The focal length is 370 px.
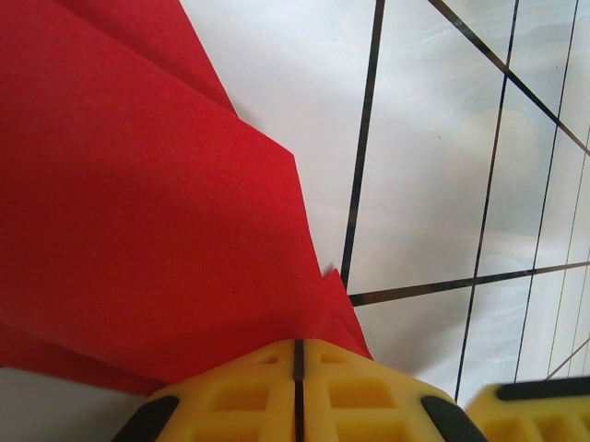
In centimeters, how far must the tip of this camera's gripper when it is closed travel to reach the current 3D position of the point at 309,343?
1.0

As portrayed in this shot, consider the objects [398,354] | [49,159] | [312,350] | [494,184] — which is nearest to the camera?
[49,159]

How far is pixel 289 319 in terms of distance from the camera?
89mm

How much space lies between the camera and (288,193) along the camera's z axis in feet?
0.278

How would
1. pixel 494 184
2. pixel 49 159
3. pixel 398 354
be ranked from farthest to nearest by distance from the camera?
pixel 494 184
pixel 398 354
pixel 49 159

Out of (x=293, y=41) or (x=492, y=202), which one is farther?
(x=492, y=202)

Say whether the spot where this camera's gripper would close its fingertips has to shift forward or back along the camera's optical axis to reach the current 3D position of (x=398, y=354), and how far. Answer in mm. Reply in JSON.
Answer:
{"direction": "forward", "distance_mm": 40}

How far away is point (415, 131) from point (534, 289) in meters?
0.195

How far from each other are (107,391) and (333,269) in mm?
61

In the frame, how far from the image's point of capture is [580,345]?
1.364 ft

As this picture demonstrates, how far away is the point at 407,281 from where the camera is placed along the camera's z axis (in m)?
0.132

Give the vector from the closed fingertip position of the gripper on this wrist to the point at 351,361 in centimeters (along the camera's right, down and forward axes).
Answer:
(1.1, -0.5, -1.7)

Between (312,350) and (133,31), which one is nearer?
(133,31)

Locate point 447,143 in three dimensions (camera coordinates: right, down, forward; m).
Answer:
(0.059, -0.031, 0.138)

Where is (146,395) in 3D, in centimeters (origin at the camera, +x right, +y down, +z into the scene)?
(-2.8, 3.3, 7.0)

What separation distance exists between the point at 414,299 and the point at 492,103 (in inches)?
3.84

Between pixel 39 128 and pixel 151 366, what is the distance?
45mm

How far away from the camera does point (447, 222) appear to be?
14.7 cm

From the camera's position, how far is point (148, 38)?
0.060 meters

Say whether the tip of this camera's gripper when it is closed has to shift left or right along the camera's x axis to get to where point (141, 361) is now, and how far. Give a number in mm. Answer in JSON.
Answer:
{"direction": "left", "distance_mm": 29}

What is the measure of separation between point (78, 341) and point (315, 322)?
55 millimetres

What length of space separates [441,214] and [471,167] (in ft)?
0.101

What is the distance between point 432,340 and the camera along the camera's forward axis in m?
0.152

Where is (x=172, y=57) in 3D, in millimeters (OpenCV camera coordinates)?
(-21, -29, 63)

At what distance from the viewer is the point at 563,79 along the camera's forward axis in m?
0.233

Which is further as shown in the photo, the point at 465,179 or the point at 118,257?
the point at 465,179

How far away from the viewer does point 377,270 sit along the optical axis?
0.386 feet
